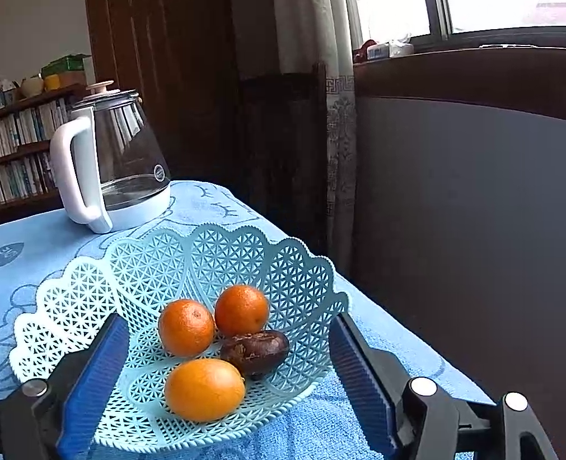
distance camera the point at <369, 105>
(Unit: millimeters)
Approx. 986 mm

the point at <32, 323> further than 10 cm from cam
Yes

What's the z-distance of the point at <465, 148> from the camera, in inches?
Approx. 26 in

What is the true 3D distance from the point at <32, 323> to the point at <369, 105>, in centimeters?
Approx. 102 cm

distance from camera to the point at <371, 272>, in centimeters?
Approx. 114 cm

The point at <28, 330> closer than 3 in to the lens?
No

